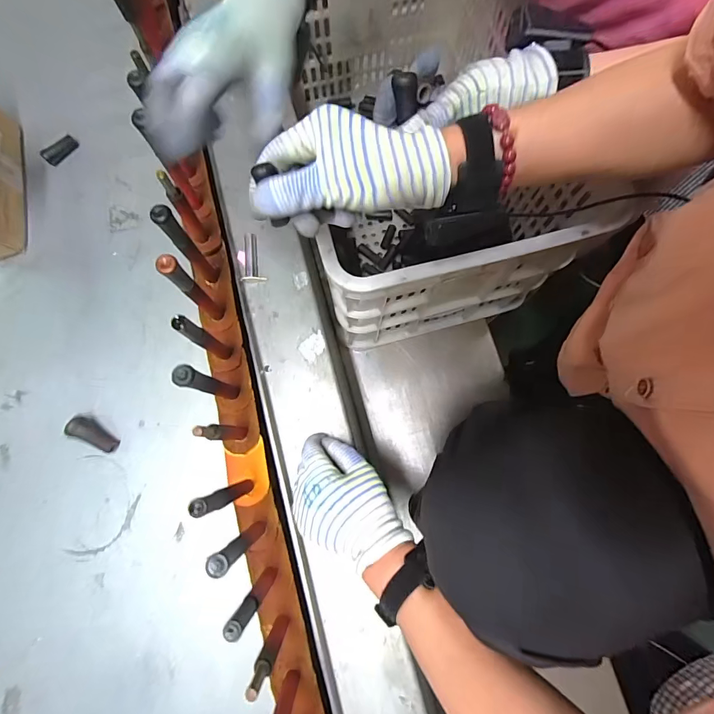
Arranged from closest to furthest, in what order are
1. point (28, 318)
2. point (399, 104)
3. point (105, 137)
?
1. point (399, 104)
2. point (28, 318)
3. point (105, 137)

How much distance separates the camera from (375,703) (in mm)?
415

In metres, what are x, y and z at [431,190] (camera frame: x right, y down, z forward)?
(0.058, -0.130, 0.301)

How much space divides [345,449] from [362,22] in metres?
0.702

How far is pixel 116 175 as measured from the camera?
0.558m

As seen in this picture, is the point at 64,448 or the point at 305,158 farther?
the point at 64,448

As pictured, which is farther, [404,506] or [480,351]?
[480,351]

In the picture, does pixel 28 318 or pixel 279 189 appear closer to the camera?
pixel 279 189

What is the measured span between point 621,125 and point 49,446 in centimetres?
66.1

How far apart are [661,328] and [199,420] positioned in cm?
47.5

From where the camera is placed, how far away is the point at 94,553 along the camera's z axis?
45.3 cm

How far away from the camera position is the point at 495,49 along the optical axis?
575mm

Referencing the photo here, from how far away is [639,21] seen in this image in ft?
1.228

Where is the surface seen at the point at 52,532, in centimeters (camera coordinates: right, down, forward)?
(-36.3, 20.9, 45.9)

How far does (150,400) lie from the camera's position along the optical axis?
1.613 ft

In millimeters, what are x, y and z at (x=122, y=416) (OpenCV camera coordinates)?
(-295, 75, 484)

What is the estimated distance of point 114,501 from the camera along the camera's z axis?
46.5 centimetres

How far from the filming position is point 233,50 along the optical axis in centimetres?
28.7

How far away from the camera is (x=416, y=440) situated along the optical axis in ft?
2.153

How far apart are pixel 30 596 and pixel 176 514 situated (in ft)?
0.605

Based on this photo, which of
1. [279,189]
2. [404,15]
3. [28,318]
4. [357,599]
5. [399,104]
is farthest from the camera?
[404,15]

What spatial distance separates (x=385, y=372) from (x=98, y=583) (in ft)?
1.573

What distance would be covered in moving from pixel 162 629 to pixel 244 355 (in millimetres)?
325
